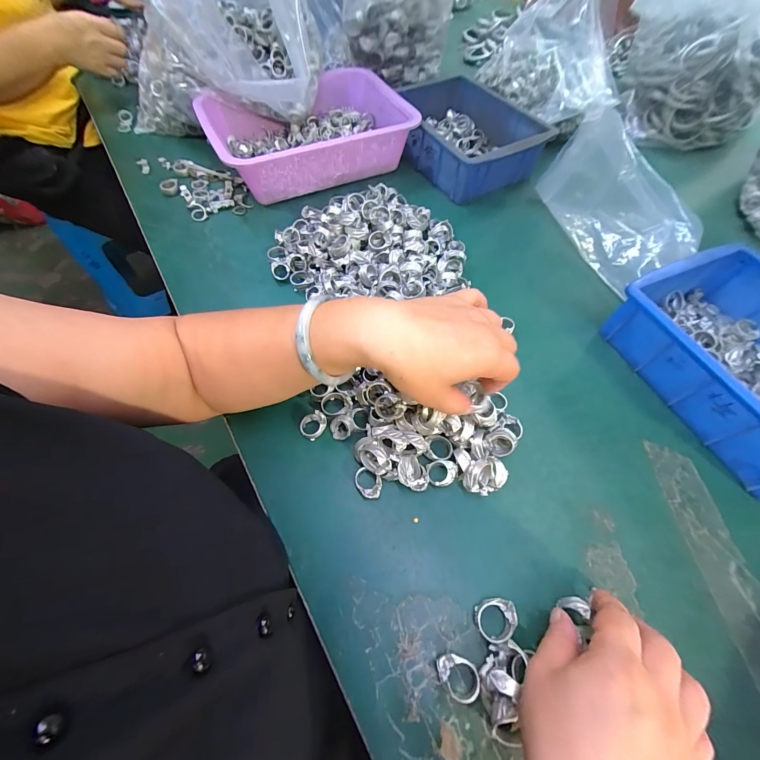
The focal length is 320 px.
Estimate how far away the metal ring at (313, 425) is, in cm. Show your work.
Opposite edges: (302, 436), (324, 414)
Real span ≈ 3.0 cm
Span in pixels = √((324 − 302)² + (436 − 414)²) = 31 px
Distance = focal length × real span / span in pixels = 320 × 3.0 / 31 = 31.0 cm
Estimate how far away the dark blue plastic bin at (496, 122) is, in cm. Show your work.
Opposite edges: (399, 91), (533, 171)
Real span ≈ 26.5 cm
Span in pixels = √((533 − 399)² + (171 − 91)²) = 156 px
Distance = focal length × real span / span in pixels = 320 × 26.5 / 156 = 54.4 cm
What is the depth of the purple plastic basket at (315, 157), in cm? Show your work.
Opposite edges: (214, 152), (420, 112)
Real span ≈ 33.7 cm
Span in pixels = √((420 − 214)² + (152 − 112)²) = 210 px
Distance = focal length × real span / span in pixels = 320 × 33.7 / 210 = 51.4 cm
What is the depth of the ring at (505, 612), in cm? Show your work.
Opposite edges: (496, 597), (496, 645)
Real span ≈ 3.7 cm
Span in pixels = 645 − 597 = 48 px
Distance = focal length × real span / span in pixels = 320 × 3.7 / 48 = 24.7 cm
